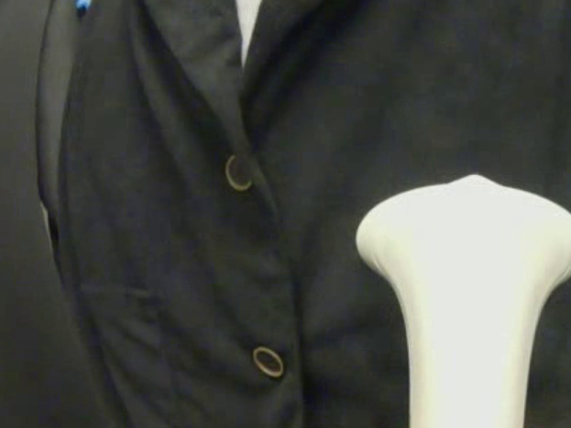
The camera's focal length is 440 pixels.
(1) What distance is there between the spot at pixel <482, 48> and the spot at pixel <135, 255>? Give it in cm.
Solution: 26.2
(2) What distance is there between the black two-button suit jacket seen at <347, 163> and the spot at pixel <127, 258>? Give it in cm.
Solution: 17.3
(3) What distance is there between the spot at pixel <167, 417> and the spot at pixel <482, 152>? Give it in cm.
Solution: 31.2
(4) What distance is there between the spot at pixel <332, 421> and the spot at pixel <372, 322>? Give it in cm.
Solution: 8.6
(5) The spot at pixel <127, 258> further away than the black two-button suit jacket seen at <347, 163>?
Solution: Yes.
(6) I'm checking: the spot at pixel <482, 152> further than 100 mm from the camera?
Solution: Yes.
